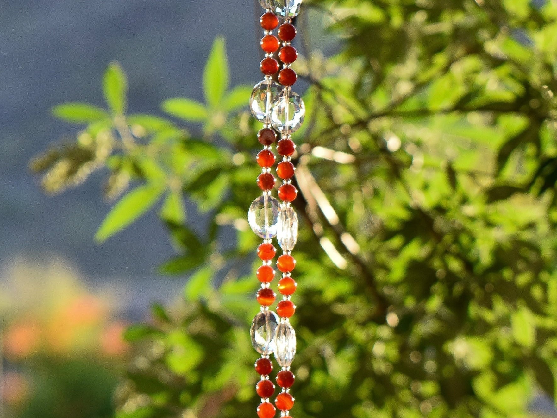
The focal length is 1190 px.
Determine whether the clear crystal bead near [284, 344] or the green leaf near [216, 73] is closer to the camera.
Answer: the clear crystal bead
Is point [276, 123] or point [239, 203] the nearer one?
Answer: point [276, 123]
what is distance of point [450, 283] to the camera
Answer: 20.5 inches
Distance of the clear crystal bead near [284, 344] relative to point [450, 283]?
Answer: 6.1 inches
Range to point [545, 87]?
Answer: 19.8 inches
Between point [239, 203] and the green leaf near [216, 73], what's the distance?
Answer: 3.0 inches
